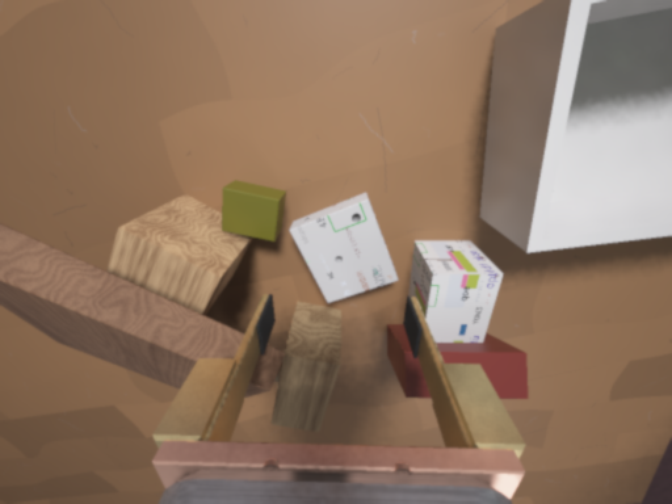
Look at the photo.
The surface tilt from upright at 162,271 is 90°.
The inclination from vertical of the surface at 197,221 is 0°.
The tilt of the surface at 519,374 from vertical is 61°.
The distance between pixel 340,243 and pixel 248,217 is 62 mm.
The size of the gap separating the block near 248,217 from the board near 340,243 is 8 mm.
